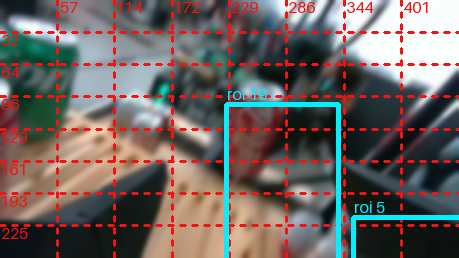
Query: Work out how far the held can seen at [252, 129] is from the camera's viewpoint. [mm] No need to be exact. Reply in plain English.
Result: Approximately 248 mm.
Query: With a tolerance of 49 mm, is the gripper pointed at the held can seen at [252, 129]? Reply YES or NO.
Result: YES
